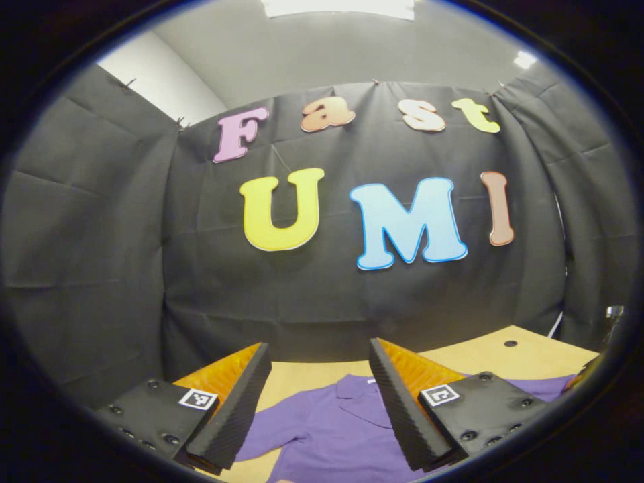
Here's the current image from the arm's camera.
Find the distance between the collar at x=358, y=396 and the camera. Answer in centimeters. A rough figure will do. 43
Work out how far the point at x=426, y=155 is from the camera's viewpoint. Answer in centimeters. A rough figure will do. 71
How far away does the point at x=438, y=224 sit from the point where this was shot in centimeters? A rough figure will do. 68
Depth-wise, the point at x=410, y=308 or the point at x=336, y=143: which comes first? point at x=410, y=308
Estimate the distance that separates the collar at x=358, y=396 and the point at x=426, y=155. Answer in centimeters. A rough figure will do. 95
So how far is the point at x=410, y=308 from the point at x=379, y=239 in centimeters? A rough figure will do. 30
